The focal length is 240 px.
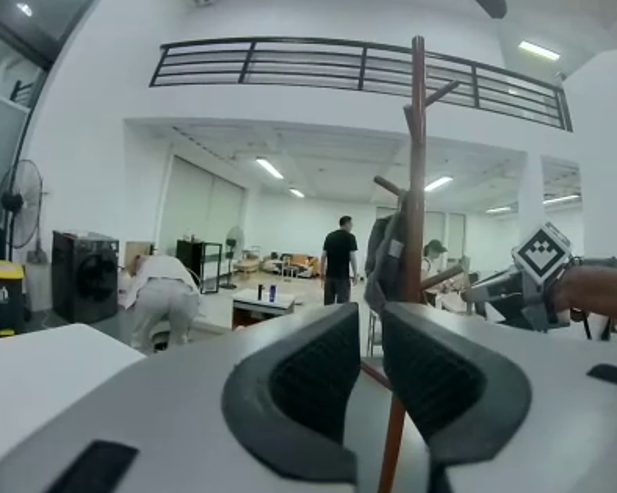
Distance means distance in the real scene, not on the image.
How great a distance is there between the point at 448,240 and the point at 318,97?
233.60 inches

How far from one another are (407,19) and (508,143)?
2397 millimetres

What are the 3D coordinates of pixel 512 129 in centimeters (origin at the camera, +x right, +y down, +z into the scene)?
(236.2, -129.6, 185.1)

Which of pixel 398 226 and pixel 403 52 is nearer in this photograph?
pixel 398 226

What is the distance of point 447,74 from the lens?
2109 mm

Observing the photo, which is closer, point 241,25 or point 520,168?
point 520,168

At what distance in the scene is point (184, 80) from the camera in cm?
274.7

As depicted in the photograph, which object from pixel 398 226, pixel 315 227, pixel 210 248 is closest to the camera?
pixel 398 226

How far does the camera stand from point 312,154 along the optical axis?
3.704m

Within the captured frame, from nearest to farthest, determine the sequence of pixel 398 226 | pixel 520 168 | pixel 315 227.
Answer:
pixel 398 226 → pixel 520 168 → pixel 315 227

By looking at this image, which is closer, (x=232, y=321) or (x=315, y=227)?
(x=232, y=321)

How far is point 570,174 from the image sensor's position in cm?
252.0

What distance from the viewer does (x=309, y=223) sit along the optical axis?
7449 mm

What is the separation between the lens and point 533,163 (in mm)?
1845

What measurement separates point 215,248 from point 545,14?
823.8 centimetres

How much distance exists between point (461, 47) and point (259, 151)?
12.505ft

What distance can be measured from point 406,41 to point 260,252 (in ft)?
22.360

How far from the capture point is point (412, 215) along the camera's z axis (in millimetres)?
416

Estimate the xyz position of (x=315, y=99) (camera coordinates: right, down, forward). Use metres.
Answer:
(0.011, -1.583, 2.271)

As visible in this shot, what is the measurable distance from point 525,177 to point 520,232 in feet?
2.252

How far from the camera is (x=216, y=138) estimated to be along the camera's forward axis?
3.878 meters

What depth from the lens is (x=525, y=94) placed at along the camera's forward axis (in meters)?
1.964

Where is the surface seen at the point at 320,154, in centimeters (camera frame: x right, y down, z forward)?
(15.1, -150.8, 371.5)
